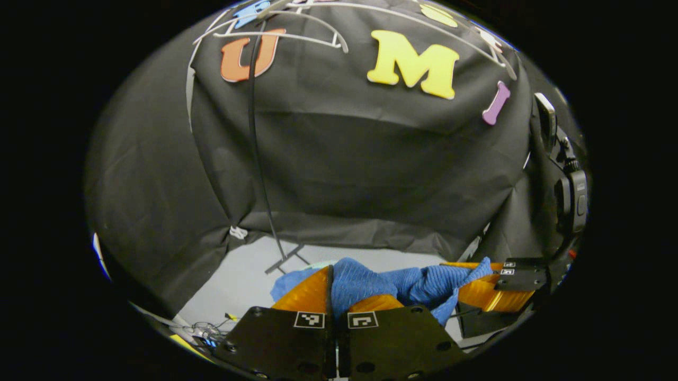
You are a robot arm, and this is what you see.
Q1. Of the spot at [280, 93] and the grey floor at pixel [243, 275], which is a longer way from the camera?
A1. the grey floor at pixel [243, 275]

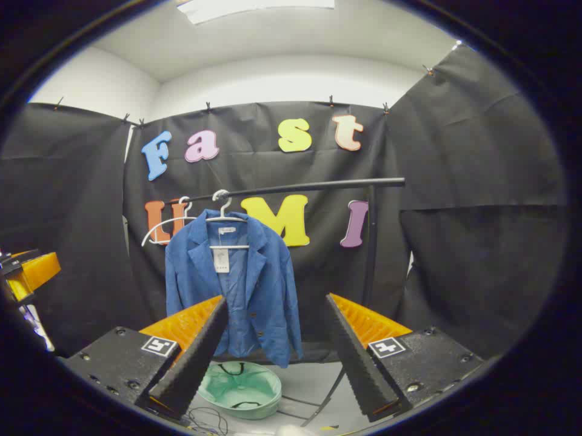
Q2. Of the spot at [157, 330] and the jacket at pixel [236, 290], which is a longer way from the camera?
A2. the jacket at pixel [236, 290]

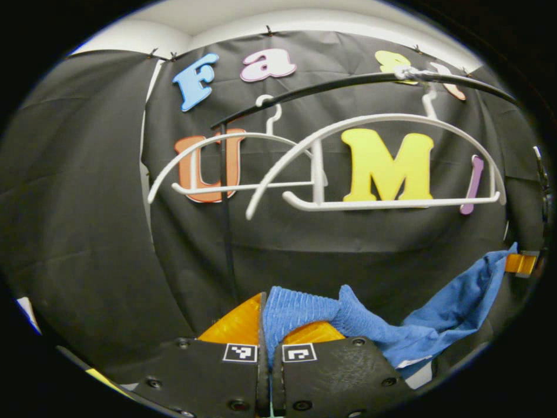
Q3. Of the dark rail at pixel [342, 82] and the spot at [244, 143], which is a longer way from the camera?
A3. the spot at [244, 143]

